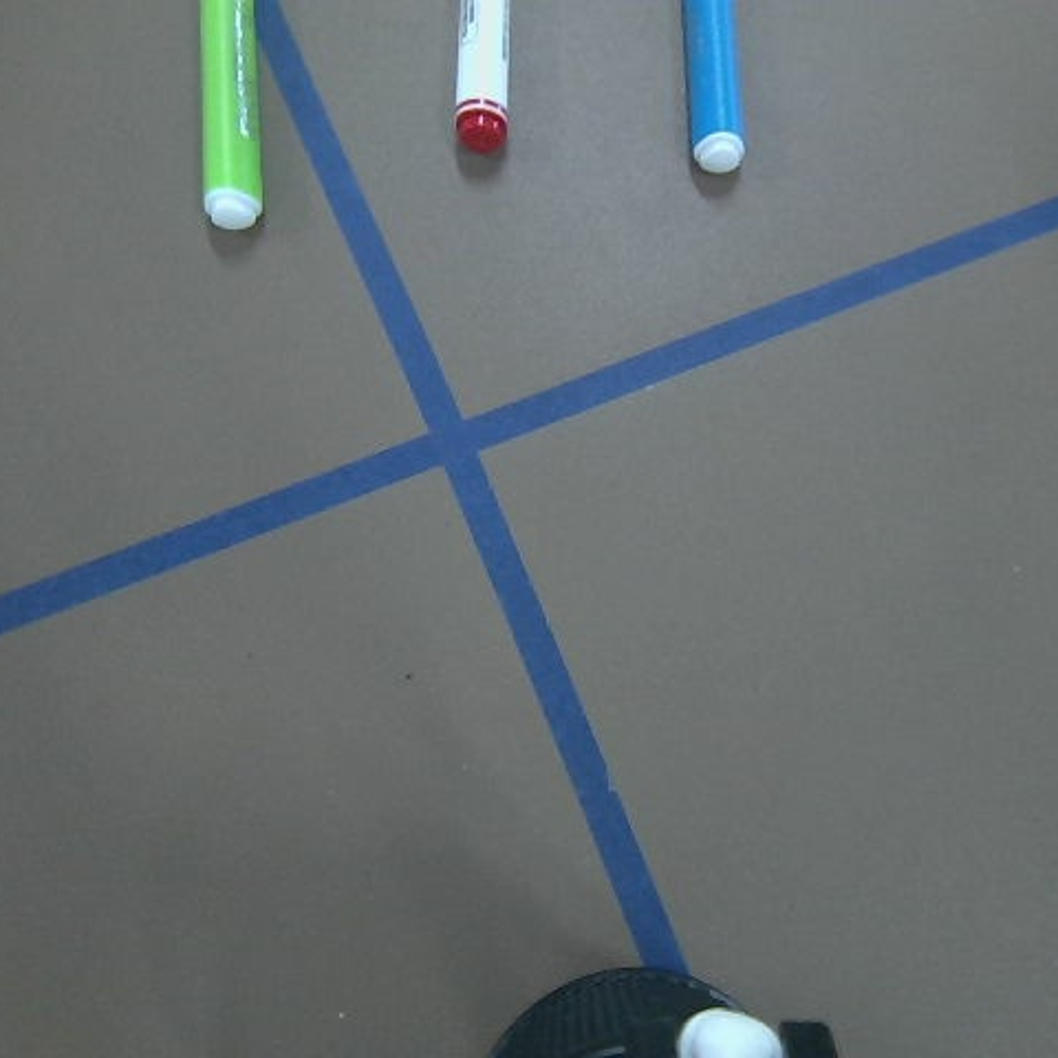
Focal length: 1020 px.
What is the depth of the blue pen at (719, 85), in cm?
30.8
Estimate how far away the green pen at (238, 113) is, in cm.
27.8
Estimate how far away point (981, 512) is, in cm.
29.6
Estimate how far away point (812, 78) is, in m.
0.328
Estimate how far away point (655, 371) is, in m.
0.299
